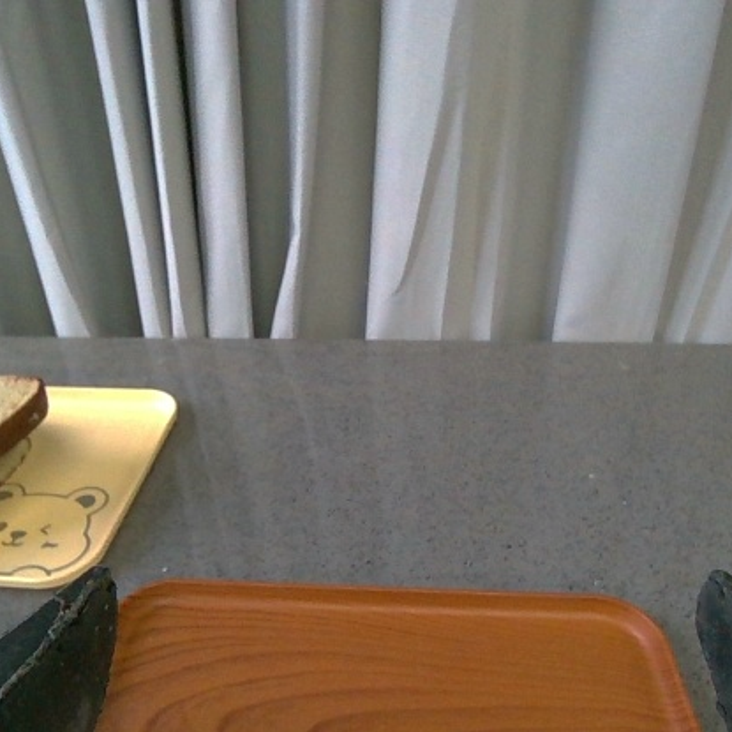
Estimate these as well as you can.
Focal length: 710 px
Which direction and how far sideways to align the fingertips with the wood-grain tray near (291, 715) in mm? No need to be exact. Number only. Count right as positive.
-37
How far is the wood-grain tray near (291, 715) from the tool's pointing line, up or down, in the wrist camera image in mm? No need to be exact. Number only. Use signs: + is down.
227
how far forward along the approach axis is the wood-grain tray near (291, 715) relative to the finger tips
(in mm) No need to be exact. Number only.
155
